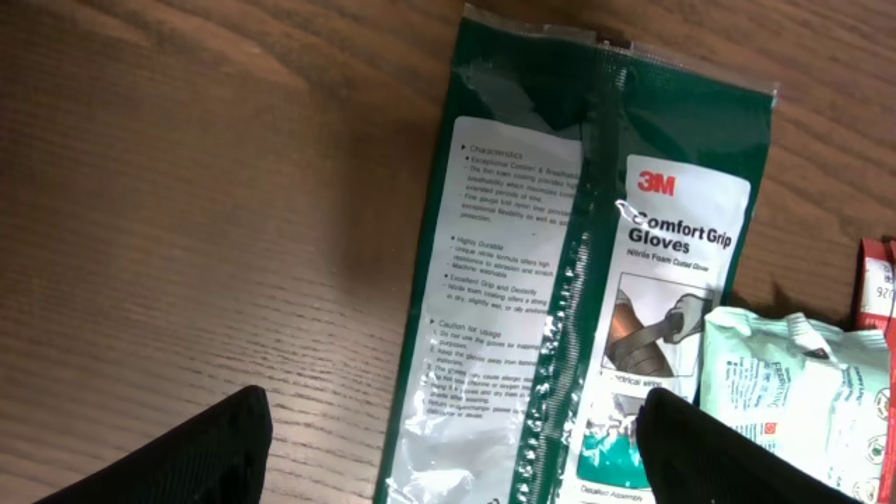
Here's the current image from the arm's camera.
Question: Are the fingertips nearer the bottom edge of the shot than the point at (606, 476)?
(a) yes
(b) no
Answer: b

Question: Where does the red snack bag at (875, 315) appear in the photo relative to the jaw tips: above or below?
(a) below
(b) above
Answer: b

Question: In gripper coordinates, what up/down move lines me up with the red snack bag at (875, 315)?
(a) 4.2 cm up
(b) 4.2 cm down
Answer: b

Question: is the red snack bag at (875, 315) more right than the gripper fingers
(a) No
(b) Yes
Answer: b

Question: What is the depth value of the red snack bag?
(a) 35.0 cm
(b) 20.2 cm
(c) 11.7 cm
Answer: b

